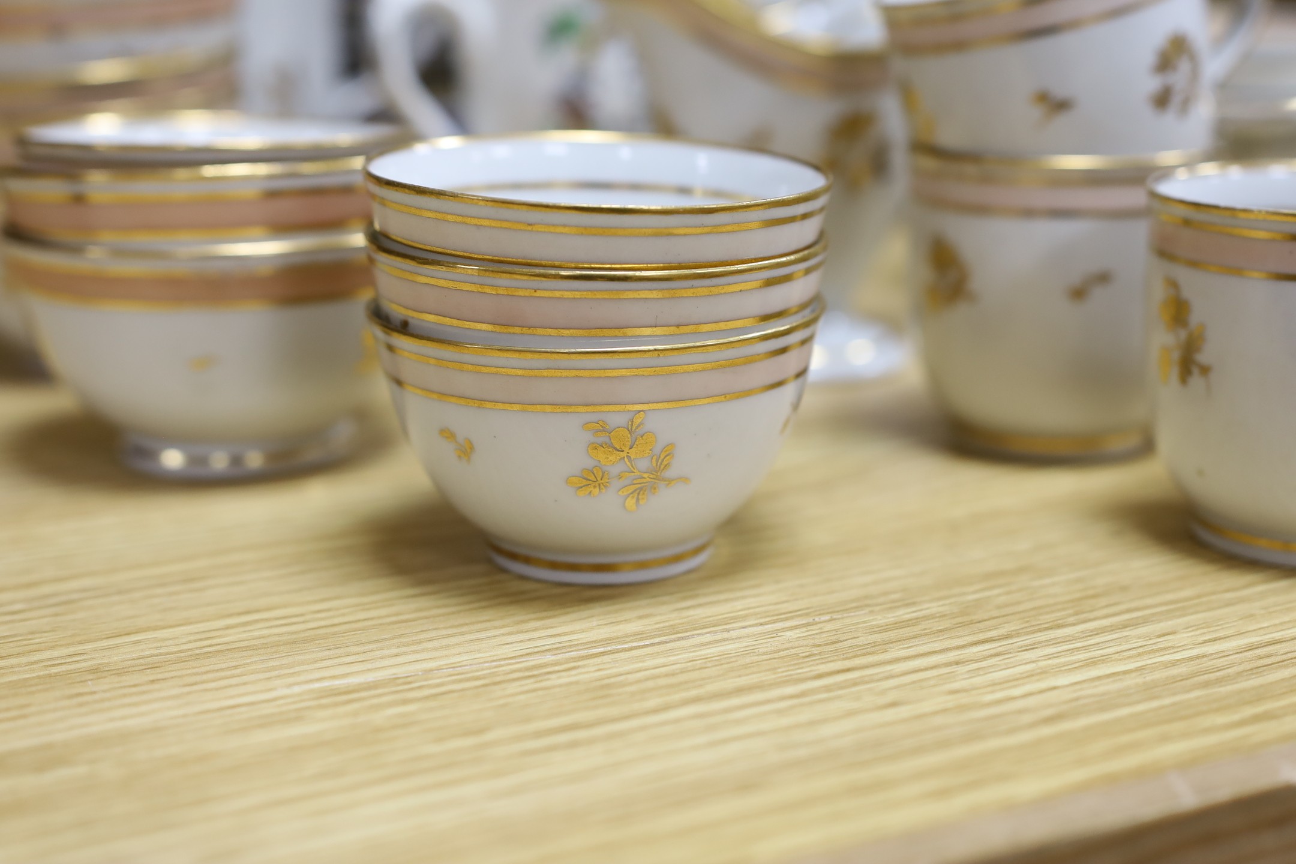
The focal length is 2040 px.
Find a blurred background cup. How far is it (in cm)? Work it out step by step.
Pixel: (1035, 299)
Endpoints: (1015, 159), (1059, 458)
Apparent size = √((1059 - 1015)² + (458 - 159)²) = 302 px
Real size ≈ 6.6 cm
Depth = focal length · real size / apparent size = 2040 · 6.6 / 302 = 44.6 cm
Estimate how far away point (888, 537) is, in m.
0.414
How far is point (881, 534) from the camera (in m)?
0.416
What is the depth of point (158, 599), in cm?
38.3
